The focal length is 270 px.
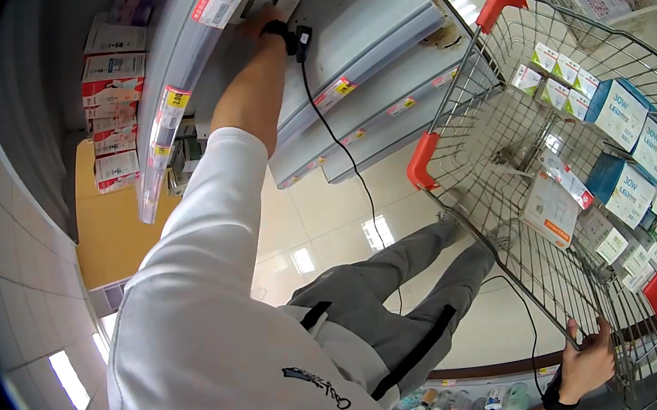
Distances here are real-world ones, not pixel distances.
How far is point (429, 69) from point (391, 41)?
1.016ft

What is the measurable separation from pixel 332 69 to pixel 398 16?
157 millimetres

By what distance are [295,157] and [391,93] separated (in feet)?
1.562

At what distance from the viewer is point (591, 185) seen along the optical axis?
0.362 m

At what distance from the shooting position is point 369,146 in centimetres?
114.6

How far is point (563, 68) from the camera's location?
1.006 feet

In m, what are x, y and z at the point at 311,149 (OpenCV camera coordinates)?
(-0.066, -0.206, 0.985)

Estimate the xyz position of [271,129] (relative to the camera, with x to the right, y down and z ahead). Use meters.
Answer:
(-0.068, -0.086, 0.300)

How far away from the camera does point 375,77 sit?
2.243 feet

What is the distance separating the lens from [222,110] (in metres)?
0.272

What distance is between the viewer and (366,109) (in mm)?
763

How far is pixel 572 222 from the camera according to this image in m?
0.399

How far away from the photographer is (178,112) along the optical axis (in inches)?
12.58

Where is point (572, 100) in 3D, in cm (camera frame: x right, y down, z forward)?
(45.7, -19.7, 31.7)

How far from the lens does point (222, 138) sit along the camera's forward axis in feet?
0.788

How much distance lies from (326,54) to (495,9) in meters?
0.315
